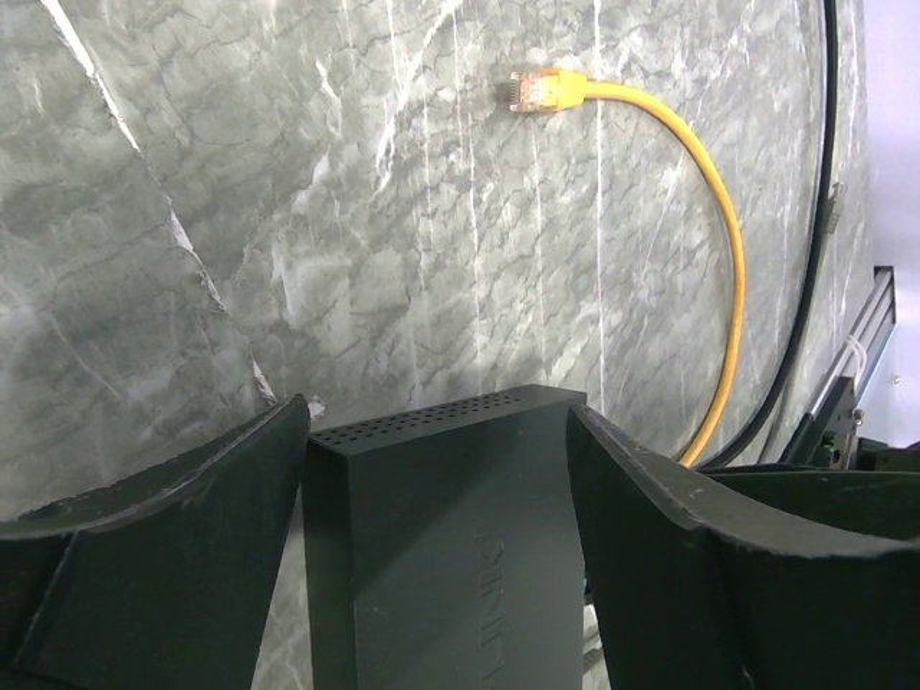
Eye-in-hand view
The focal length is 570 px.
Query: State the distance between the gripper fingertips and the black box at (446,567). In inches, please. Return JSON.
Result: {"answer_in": 1.8}
